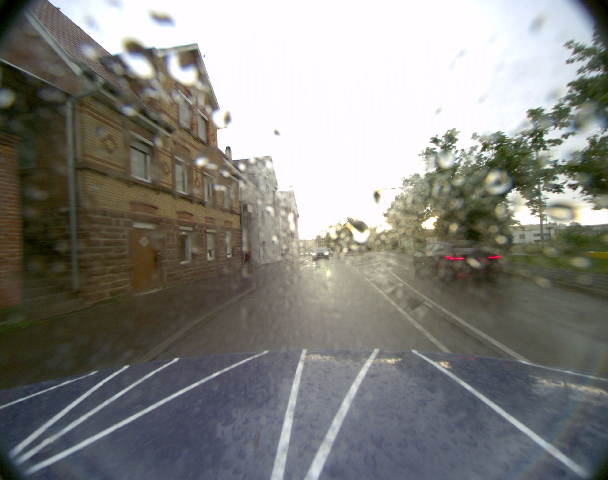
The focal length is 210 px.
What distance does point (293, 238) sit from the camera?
97.7 feet

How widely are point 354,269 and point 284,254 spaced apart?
13.5 metres

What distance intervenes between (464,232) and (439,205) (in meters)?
2.87

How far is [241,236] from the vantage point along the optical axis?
14.2 m

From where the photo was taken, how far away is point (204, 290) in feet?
25.5

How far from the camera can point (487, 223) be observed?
38.4 feet

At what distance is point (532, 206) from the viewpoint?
10.0m

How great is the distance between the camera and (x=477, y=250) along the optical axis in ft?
21.5

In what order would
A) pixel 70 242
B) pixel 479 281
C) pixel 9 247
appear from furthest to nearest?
pixel 479 281
pixel 70 242
pixel 9 247

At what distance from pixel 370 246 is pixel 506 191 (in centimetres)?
6042

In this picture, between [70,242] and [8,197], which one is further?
[70,242]

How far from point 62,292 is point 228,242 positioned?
7.68 m

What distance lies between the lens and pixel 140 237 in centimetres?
696

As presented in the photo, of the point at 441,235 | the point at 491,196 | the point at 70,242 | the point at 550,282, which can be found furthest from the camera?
the point at 441,235

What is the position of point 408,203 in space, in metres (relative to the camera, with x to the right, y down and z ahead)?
(12.42, -4.70, 25.80)

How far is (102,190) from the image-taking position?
577cm

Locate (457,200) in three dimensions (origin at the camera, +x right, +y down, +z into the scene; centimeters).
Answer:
(852, -235, 1194)

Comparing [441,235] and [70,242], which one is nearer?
[70,242]

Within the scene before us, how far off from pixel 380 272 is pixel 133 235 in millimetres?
10361

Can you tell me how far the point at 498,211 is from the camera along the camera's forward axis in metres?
11.1

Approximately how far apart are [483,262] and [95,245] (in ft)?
34.8

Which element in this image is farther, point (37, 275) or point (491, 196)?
point (491, 196)

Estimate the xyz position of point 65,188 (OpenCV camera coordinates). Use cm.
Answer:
(-579, -130, 516)
